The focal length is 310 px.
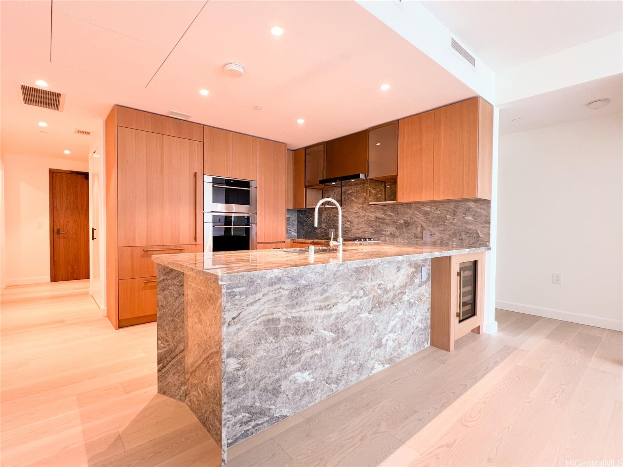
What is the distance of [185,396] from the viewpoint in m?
1.79

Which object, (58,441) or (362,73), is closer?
(58,441)

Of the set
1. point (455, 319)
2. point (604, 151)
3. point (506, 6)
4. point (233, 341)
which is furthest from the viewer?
point (604, 151)

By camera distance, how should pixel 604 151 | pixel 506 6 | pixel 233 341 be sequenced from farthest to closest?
pixel 604 151 > pixel 506 6 > pixel 233 341

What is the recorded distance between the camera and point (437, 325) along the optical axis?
2646 mm

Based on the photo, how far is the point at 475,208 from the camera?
10.3ft

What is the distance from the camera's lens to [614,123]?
3.15 m

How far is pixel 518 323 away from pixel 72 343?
437cm

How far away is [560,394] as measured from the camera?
6.30ft

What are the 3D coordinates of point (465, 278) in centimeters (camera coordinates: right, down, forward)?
(140, 41, 286)

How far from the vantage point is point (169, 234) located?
134 inches

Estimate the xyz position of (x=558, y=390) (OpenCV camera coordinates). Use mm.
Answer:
(1555, 985, 1975)

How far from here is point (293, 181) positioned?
16.0 feet

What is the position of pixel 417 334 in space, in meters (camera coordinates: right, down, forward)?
(0.86, 0.82, 2.55)

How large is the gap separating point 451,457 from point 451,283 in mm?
1429

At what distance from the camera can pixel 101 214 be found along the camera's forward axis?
3.57 metres

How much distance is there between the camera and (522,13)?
7.11 feet

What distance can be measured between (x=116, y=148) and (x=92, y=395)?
2217 mm

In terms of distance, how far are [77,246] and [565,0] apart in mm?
7542

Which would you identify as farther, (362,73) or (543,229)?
(543,229)

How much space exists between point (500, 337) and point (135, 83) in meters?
3.91

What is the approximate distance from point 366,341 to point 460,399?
62 cm

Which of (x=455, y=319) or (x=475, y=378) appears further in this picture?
(x=455, y=319)
